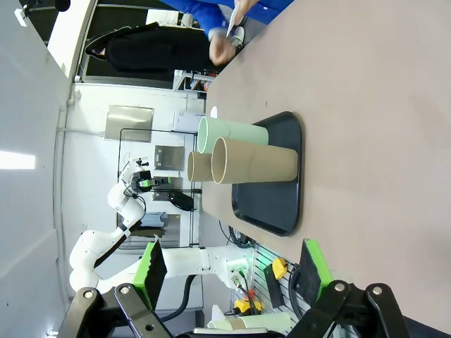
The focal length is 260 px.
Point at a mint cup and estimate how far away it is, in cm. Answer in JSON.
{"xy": [212, 129], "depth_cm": 54.4}
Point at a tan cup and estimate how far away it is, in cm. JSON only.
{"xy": [240, 161], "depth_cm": 43.2}
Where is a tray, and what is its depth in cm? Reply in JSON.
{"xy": [270, 205], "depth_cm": 59.4}
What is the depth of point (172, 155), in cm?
425.8
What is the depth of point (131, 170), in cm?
100.2
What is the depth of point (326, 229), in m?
0.408
